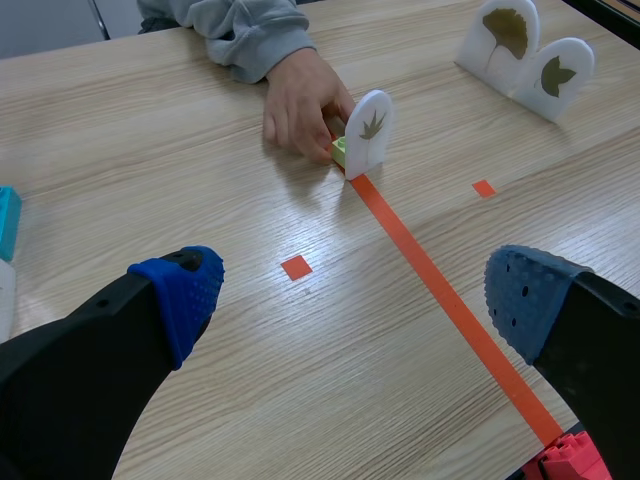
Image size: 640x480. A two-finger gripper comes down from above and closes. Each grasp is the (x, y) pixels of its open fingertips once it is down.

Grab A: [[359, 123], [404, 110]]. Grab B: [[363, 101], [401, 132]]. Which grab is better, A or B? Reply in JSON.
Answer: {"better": "B", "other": "finger_hits_object"}

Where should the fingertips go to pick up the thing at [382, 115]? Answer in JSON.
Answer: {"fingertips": [[324, 133], [410, 114]]}

